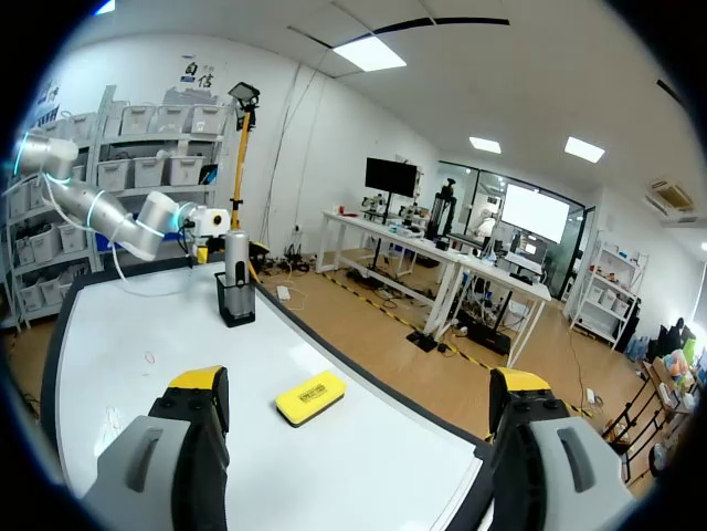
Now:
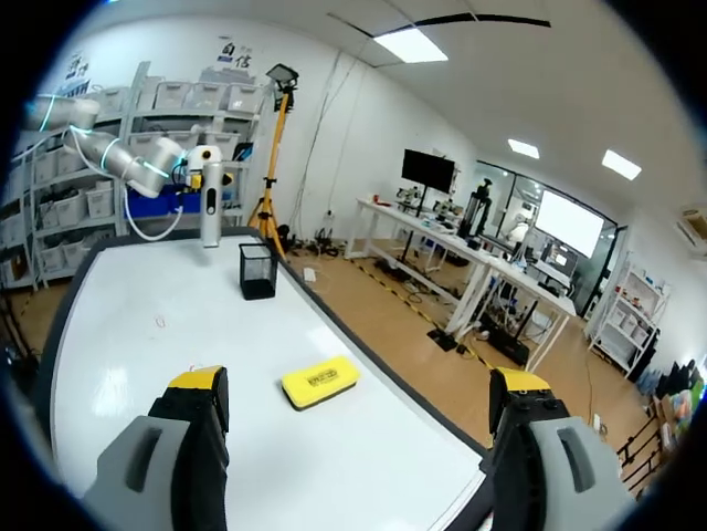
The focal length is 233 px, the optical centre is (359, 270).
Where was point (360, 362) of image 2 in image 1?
[345, 374]
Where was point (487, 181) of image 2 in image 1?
[451, 181]
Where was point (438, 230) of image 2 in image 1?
[405, 235]
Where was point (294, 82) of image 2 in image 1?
[255, 100]
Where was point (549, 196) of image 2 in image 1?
[513, 188]
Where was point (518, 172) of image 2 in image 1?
[481, 168]
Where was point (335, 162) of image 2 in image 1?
[298, 176]
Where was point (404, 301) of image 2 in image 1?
[380, 308]
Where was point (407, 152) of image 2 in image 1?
[369, 160]
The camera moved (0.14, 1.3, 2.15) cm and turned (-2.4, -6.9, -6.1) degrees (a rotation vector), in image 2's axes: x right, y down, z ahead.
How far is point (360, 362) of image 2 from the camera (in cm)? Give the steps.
In image 1: (345, 374)
Lens distortion: too large to triangulate
Depth ≈ 37.4 cm
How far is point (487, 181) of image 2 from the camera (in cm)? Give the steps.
In image 1: (451, 181)
Lens distortion: too large to triangulate
Depth ≈ 357.7 cm
